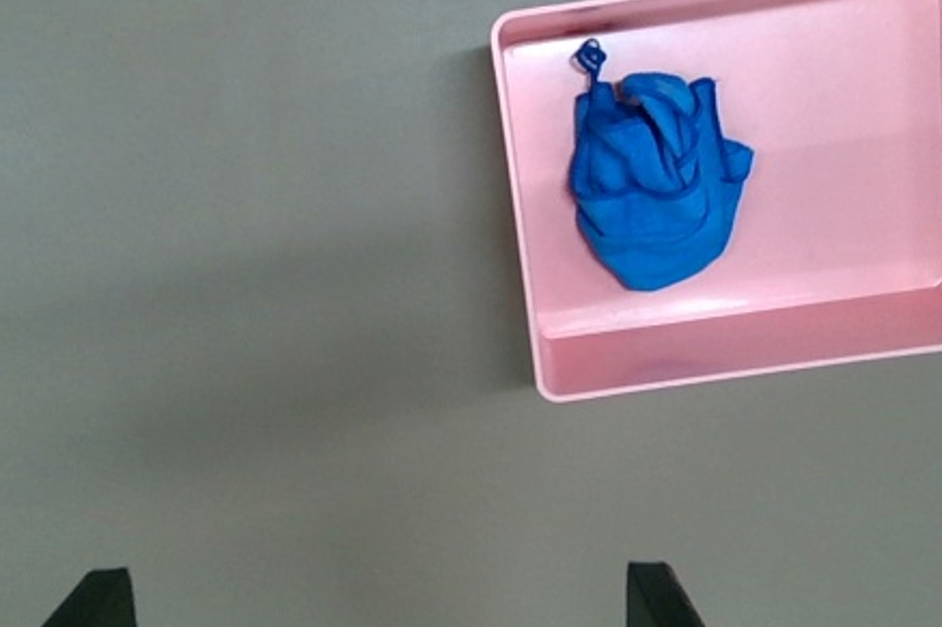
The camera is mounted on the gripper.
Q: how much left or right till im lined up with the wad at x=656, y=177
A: Roughly 0.162 m right.
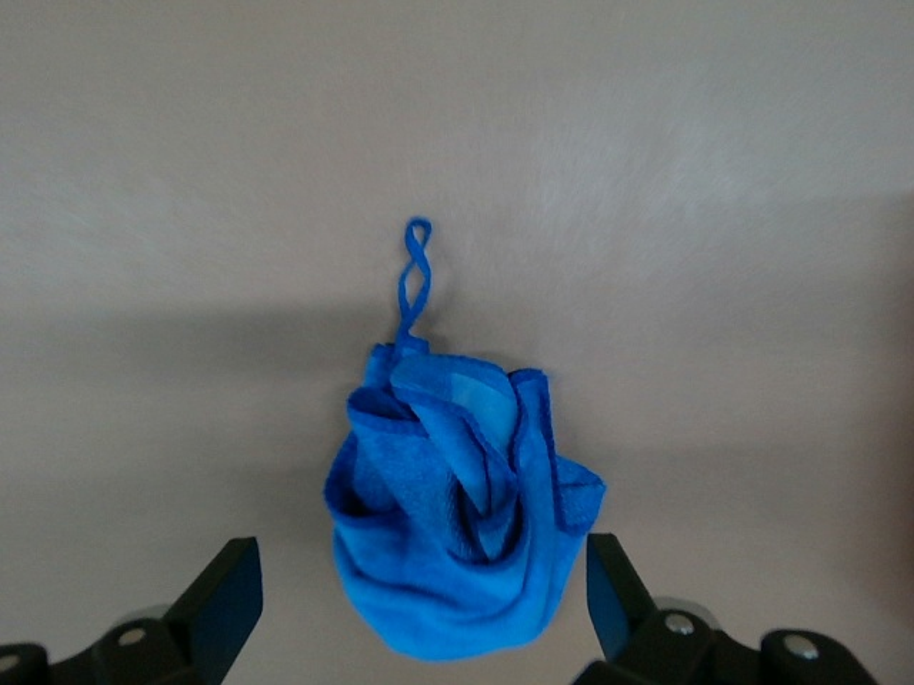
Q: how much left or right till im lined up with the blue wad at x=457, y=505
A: Roughly 0.010 m right.
